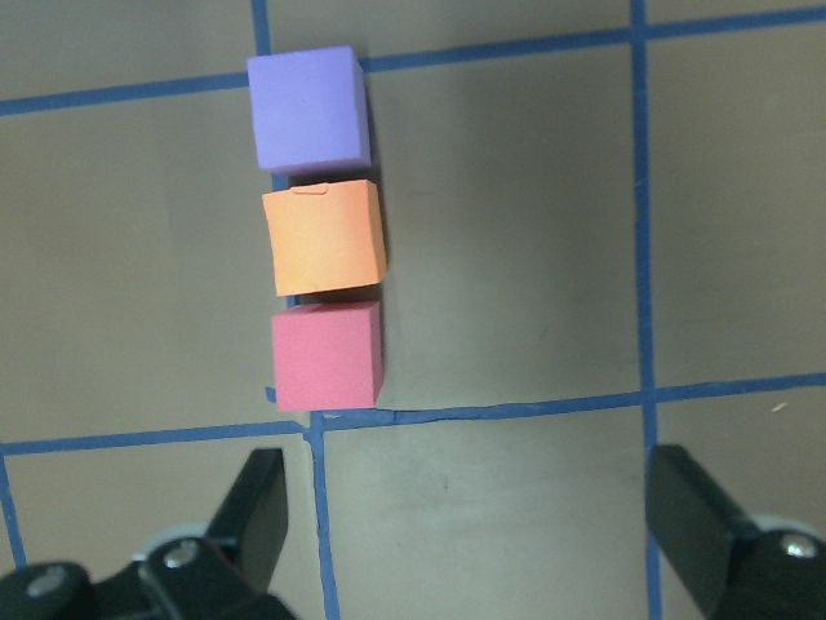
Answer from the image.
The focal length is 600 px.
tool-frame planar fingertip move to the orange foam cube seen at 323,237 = 0.07 meters to the left, then 0.04 meters up
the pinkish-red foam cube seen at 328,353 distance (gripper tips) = 0.21 meters
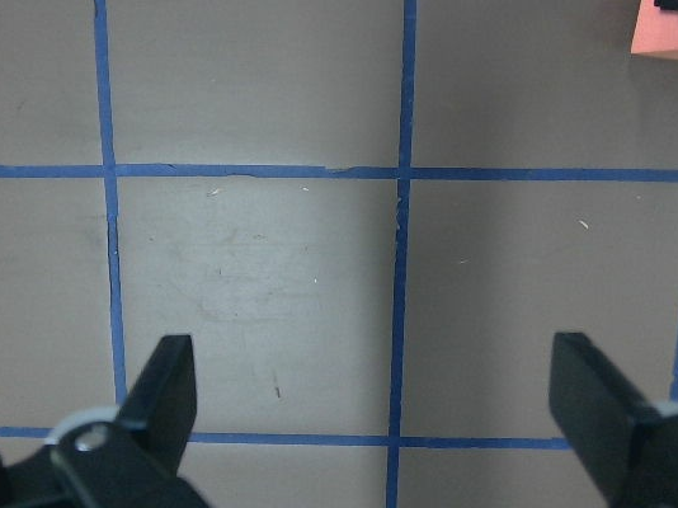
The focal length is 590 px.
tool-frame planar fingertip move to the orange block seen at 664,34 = 0.21 meters to the right, then 0.10 meters up
